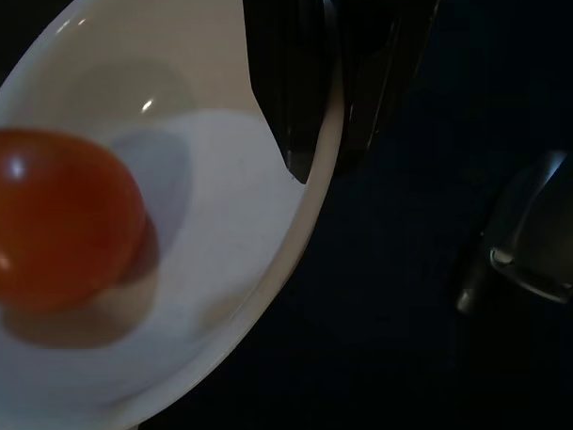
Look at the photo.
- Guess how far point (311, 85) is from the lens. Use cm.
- The depth is 7.0 cm.
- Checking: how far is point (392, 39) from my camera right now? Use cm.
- Its depth is about 6.2 cm.
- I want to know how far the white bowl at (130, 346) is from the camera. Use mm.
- It's 123 mm away.
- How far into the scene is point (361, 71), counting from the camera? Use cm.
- Close to 6.6 cm.
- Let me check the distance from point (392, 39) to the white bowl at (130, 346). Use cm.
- They're about 11.7 cm apart.
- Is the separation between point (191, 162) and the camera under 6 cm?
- nope
